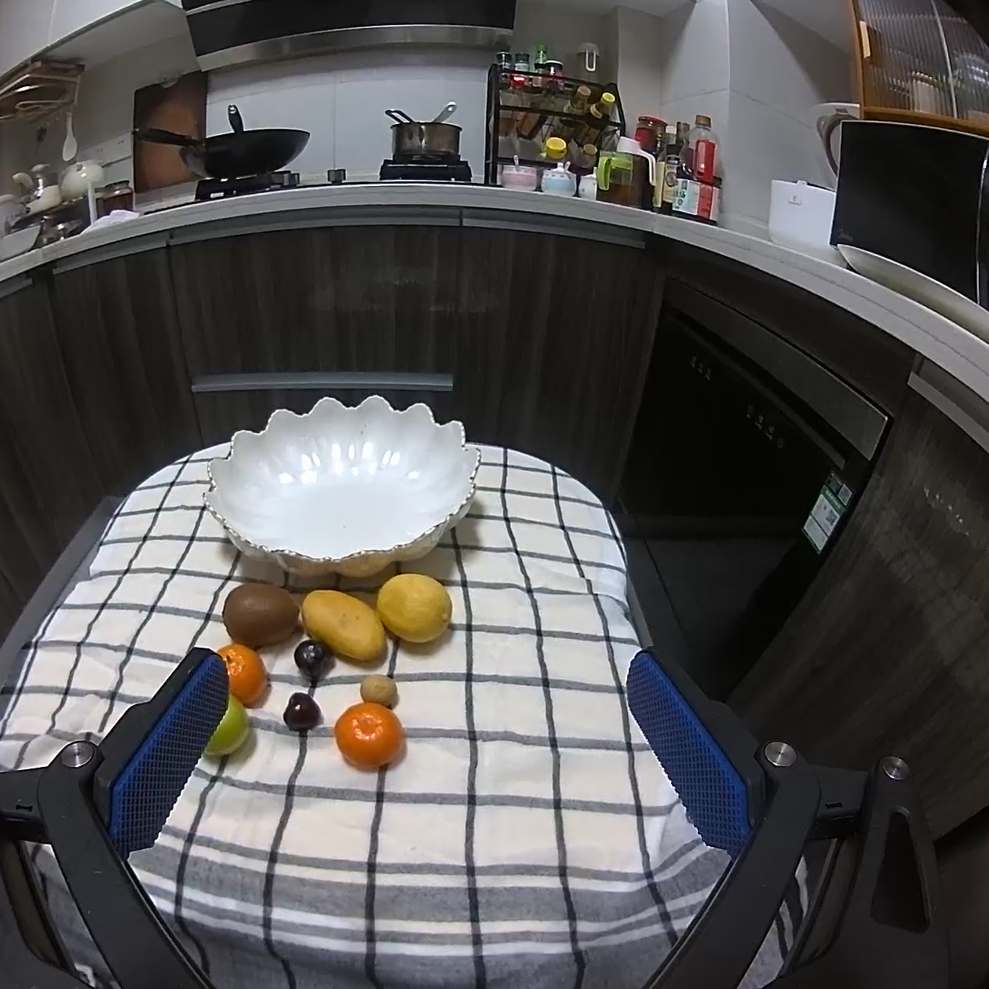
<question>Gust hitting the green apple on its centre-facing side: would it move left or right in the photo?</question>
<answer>left</answer>
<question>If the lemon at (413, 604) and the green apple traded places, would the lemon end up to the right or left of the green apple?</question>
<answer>left</answer>
